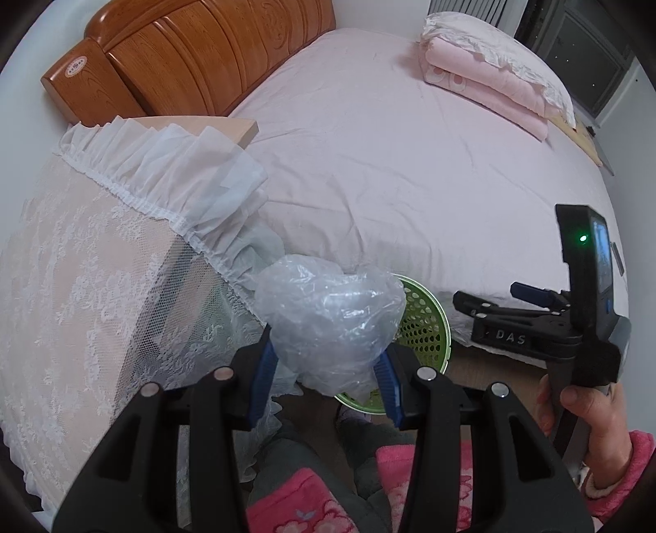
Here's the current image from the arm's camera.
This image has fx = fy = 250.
What's the camera depth reading for point column 182, row 104?
A: 8 cm B: 26 cm C: 14 cm D: 47 cm
Answer: D
does the green perforated bin at column 427, row 328 sit further than 40 cm away from the lens
A: Yes B: No
Answer: A
Compute the depth difference, point column 231, row 315 minus point column 293, row 274.
A: 9 cm B: 18 cm
Answer: B
Estimate depth: point column 299, row 142.
A: 61 cm B: 14 cm C: 29 cm
Answer: A
how far away is point column 234, row 329 from the camera in this shot
A: 30 cm B: 18 cm
Answer: A
Looking at this photo, what's the depth of point column 531, row 233?
A: 54 cm B: 105 cm C: 204 cm
Answer: A
What's the camera's distance to point column 432, row 92?
A: 74 cm B: 39 cm
Answer: A
